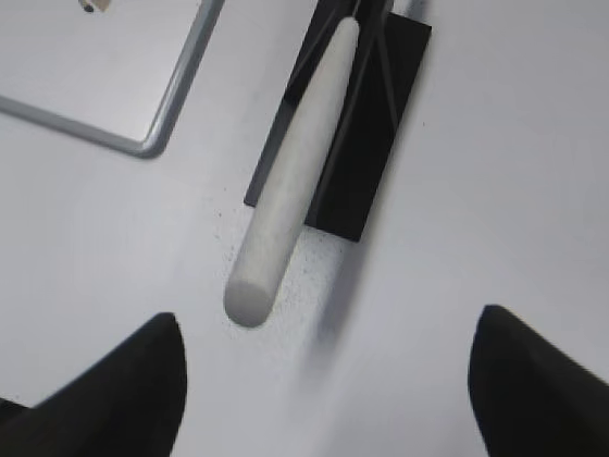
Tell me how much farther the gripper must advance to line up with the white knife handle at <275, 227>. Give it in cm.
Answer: 7.9cm along the approach axis.
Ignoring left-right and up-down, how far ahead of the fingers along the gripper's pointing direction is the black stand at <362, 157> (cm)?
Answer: 23.7cm.
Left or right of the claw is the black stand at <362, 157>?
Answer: Right!
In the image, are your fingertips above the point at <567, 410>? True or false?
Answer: True.
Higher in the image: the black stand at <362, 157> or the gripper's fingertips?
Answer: In the image, the black stand at <362, 157> appears higher than the gripper's fingertips.
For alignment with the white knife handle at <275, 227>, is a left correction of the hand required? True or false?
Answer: true
